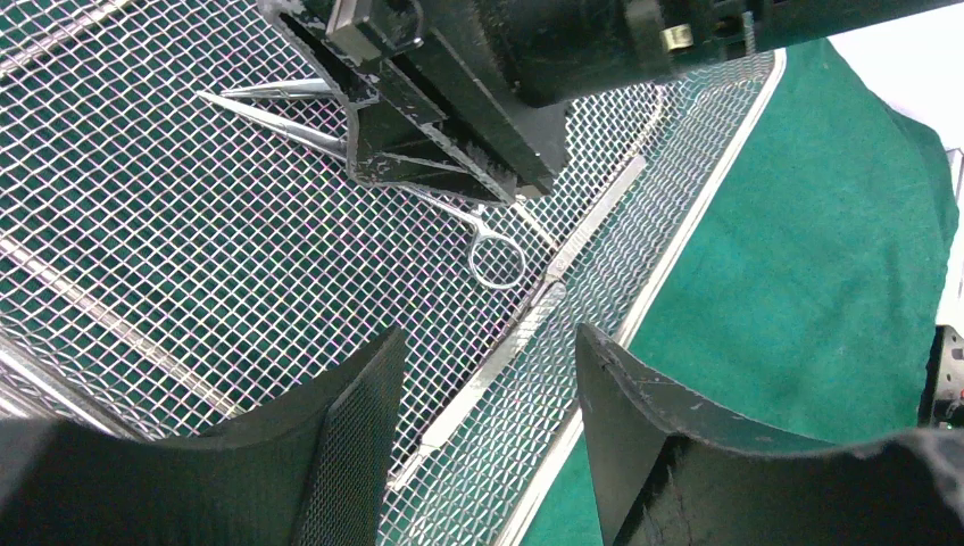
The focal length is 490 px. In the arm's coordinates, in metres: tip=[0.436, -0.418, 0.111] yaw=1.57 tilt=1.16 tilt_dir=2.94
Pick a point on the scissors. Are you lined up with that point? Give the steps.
Scissors: at (306, 88)
Going straight down, the gripper lands at: (415, 355)
Gap right in the picture ~ -0.057 m
Gap up in the picture ~ 0.113 m
Picture right, in the arm's axes = (cos(yaw), sin(yaw)) = (cos(1.57), sin(1.57)) = (0.001, 1.000)
Picture up, in the arm's axes = (-sin(yaw), cos(yaw)) = (-1.000, 0.001)
Move = gap right * picture right + gap up * picture up = -0.057 * (0.001, 1.000) + 0.113 * (-1.000, 0.001) = (-0.113, -0.057) m
Goal = tip + move = (0.436, -0.418) + (-0.113, -0.057) = (0.323, -0.475) m
Length of the move = sqrt((-0.113)**2 + (-0.057)**2) = 0.127 m
Lined up (within 0.02 m)? 0.127 >= 0.02, so no
